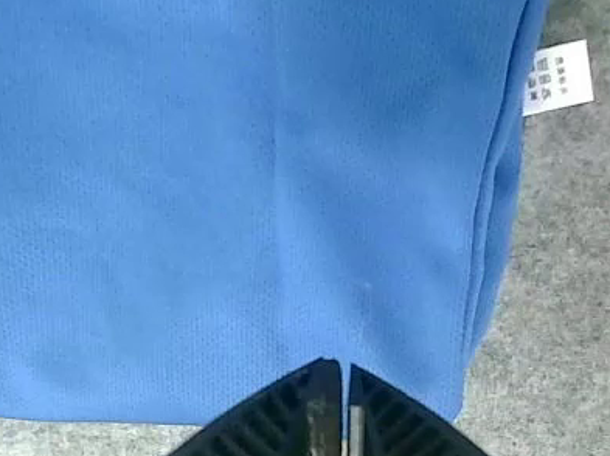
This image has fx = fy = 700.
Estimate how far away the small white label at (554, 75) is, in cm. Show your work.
True span ≈ 1.4 cm
Edge pixels: (547, 47), (562, 107)
Span in the image = sqrt((562 - 547)^2 + (107 - 47)^2) = 62 px
Distance = focal length * true span / span in the image = 700 * 1.4 / 62 = 15.8 cm
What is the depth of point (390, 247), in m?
0.16
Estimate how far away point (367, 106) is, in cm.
15.4
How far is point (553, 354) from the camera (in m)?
0.20
